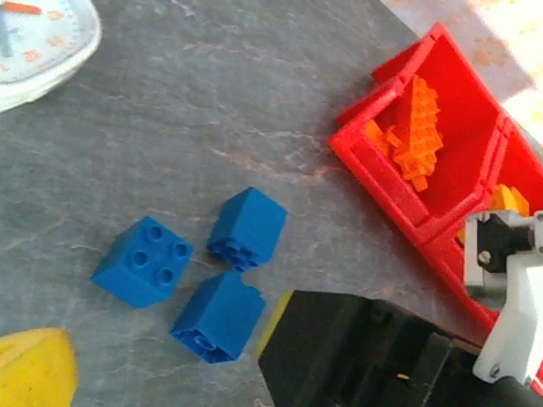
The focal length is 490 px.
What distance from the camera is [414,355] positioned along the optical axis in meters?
0.195

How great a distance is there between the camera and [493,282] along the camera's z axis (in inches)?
8.19

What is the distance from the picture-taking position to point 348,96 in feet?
1.508

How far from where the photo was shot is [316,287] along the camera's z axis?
0.364 meters

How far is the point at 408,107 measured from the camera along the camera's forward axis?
0.419 meters

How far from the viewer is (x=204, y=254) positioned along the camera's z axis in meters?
0.317

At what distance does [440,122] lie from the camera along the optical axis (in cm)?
50.3

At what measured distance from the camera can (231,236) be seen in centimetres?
29.6

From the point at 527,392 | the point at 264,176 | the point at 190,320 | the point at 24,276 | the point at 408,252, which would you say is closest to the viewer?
the point at 527,392

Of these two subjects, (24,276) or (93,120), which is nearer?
(24,276)

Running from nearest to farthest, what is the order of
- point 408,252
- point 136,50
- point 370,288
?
point 136,50 → point 370,288 → point 408,252

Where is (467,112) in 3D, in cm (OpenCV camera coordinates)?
(20.2, -9.4, 48.4)

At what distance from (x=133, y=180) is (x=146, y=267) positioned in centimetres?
7.4

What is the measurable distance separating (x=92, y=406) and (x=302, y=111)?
0.266 m

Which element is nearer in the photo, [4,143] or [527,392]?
[527,392]

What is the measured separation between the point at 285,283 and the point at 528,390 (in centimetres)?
18.3

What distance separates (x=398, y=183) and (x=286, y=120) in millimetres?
104

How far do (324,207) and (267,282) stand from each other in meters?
0.087

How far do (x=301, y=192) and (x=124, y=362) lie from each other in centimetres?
17.8

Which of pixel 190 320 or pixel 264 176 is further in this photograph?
pixel 264 176

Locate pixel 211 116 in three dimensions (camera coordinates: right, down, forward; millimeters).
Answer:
(-43, -64, 355)

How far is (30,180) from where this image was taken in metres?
0.269

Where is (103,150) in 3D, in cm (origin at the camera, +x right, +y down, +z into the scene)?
(-10.0, -3.2, 29.8)
